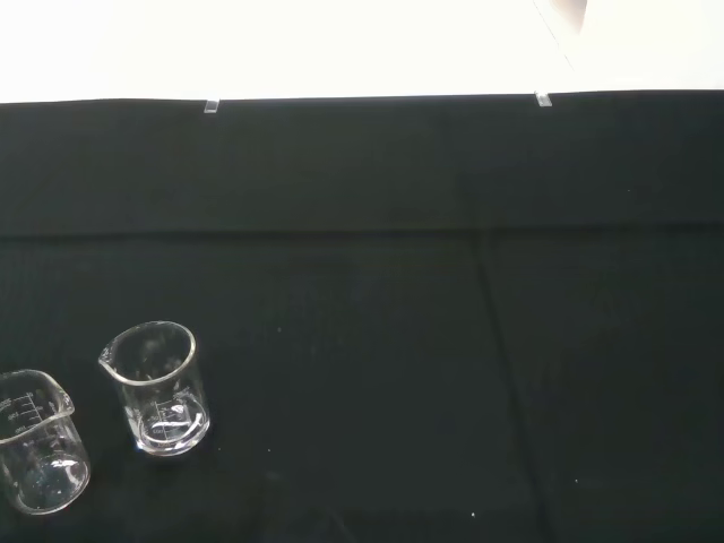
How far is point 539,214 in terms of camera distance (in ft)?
2.784

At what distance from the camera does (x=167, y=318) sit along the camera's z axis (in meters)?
0.705

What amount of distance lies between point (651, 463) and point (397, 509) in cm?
21.8

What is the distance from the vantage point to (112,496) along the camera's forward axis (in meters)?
0.554

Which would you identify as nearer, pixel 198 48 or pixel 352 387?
pixel 352 387

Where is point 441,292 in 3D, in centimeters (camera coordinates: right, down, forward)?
(8.2, 2.2, 74.0)

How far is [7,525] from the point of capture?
0.533 m

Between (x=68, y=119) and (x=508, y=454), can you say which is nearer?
(x=508, y=454)

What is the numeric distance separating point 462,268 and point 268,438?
0.297 m

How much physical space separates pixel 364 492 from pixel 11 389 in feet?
0.937

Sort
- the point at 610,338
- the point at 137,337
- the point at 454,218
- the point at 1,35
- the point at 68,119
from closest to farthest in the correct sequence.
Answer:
1. the point at 137,337
2. the point at 610,338
3. the point at 454,218
4. the point at 68,119
5. the point at 1,35

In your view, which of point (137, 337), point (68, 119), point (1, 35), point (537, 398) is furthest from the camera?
point (1, 35)

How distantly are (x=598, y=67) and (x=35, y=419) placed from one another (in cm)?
99.0

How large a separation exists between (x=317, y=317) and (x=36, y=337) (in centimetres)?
27.4

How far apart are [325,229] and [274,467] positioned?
0.328 m

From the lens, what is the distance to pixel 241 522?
1.768ft

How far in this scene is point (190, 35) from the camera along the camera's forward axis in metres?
1.149

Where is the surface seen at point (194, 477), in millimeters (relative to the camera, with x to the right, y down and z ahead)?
(-139, 168, 566)

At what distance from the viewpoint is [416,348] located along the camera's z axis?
0.678 metres

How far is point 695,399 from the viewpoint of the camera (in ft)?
2.084

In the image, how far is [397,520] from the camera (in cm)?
54.1

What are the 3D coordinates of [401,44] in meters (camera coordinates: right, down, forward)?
(0.060, -0.381, 1.160)

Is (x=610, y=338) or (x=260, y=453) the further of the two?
(x=610, y=338)
